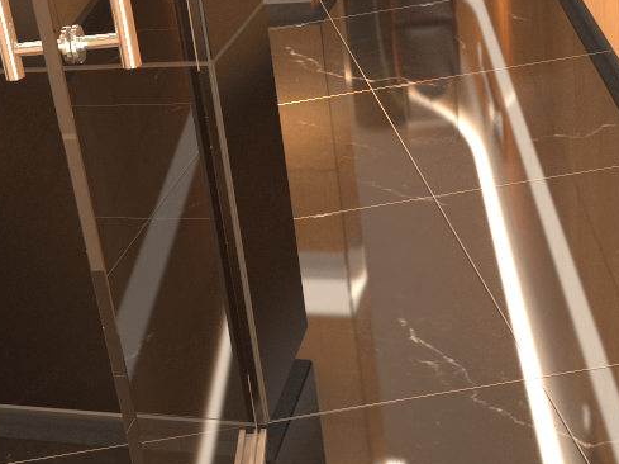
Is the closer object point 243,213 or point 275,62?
point 243,213

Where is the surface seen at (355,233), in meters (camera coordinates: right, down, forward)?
(0.14, 0.00, 3.47)

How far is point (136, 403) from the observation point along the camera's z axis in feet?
5.01

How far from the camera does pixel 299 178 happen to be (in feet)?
12.7

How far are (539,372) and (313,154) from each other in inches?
58.7

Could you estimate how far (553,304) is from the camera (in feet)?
9.91

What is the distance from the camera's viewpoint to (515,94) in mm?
4297

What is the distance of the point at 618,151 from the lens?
3.77 m

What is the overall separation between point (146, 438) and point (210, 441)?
483 mm

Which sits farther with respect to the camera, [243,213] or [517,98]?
[517,98]

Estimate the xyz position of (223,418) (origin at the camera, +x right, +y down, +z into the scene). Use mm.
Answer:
(-167, 357, 2188)

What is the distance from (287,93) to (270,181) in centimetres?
204

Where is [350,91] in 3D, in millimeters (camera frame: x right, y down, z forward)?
(162, -563, 4517)

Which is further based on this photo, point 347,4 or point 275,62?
point 347,4

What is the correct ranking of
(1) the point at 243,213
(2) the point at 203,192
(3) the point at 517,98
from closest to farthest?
1. (2) the point at 203,192
2. (1) the point at 243,213
3. (3) the point at 517,98

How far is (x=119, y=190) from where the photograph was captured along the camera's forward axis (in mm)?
1514

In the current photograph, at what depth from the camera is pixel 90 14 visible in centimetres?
142

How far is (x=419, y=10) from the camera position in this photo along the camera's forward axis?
534cm

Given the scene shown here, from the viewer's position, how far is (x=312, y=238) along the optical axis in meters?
3.47

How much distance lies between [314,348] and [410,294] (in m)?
0.34

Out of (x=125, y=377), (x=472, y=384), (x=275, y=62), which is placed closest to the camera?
(x=125, y=377)

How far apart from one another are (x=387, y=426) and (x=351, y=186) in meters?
1.26

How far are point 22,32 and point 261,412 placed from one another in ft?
3.30
